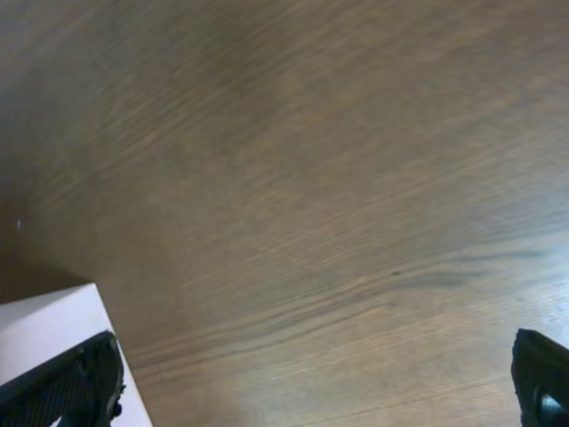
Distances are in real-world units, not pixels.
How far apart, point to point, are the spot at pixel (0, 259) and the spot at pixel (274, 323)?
approximately 10.5 inches
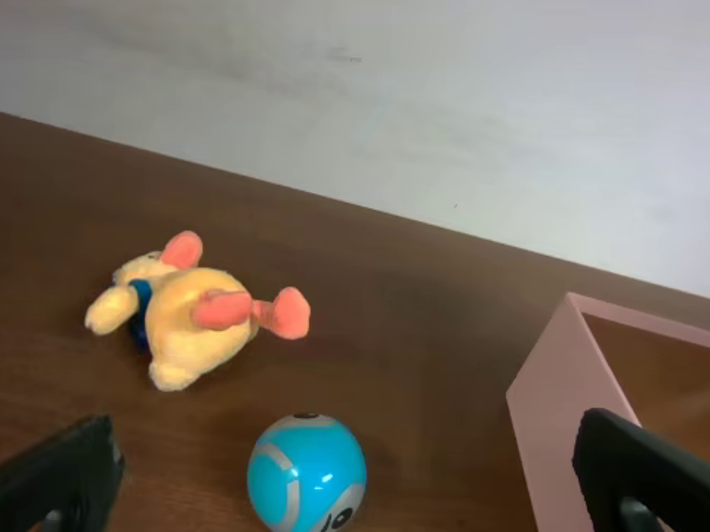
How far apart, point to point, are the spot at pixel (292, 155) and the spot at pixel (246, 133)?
approximately 2.4 inches
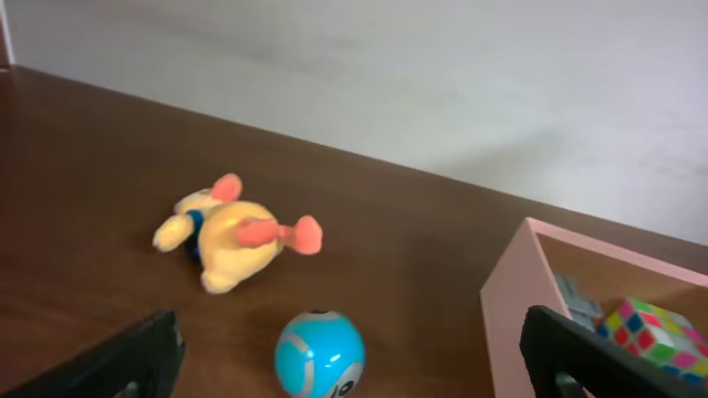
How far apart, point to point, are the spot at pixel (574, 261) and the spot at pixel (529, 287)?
approximately 3.5 inches
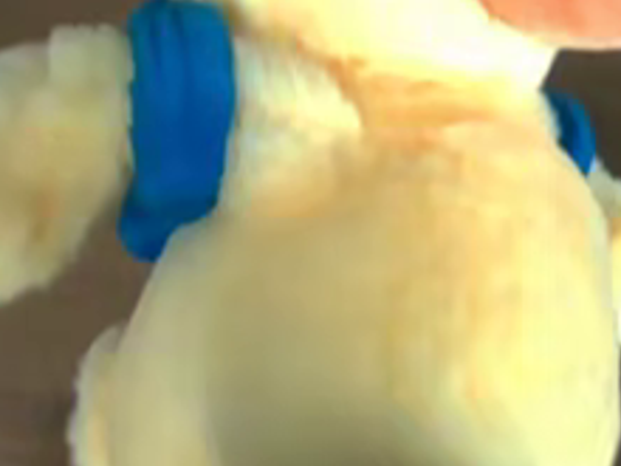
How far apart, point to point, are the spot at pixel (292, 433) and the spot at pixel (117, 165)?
approximately 1.2 inches
